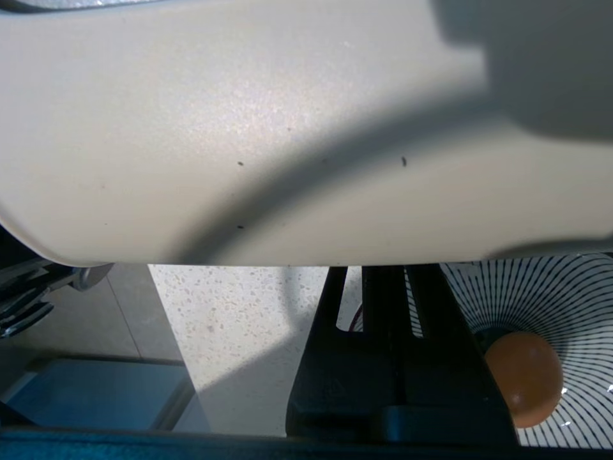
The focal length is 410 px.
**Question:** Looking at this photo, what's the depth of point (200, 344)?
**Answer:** 32.1 centimeters.

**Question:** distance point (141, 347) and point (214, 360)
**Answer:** About 161.5 centimeters.

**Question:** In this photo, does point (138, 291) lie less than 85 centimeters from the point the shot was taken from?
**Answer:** No

